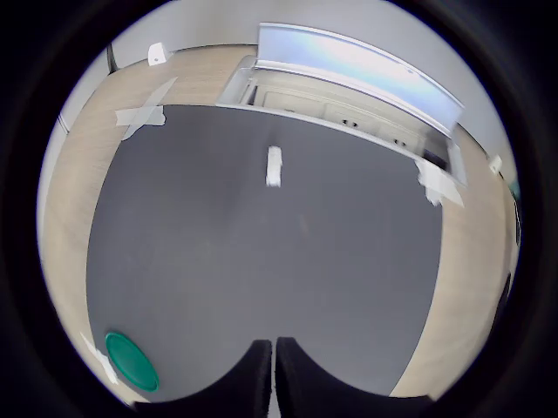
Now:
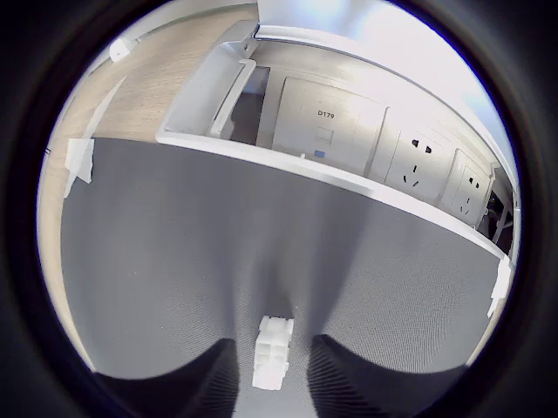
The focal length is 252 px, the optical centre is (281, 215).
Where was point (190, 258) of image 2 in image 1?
[234, 143]
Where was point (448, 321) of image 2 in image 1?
[370, 179]
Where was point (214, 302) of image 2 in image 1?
[244, 158]
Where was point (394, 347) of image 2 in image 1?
[334, 182]
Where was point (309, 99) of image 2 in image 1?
[280, 103]
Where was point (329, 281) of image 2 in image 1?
[292, 147]
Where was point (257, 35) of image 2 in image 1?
[256, 65]
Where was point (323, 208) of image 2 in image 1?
[288, 125]
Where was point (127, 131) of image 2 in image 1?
[192, 102]
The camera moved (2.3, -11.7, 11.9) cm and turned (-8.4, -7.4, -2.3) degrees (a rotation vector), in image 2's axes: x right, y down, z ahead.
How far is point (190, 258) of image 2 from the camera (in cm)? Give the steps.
In image 1: (234, 143)
Lens distortion: too large to triangulate
Estimated depth ≈ 9.1 cm
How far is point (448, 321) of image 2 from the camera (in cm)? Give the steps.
In image 1: (370, 179)
Lens distortion: too large to triangulate
Estimated depth ≈ 7.9 cm
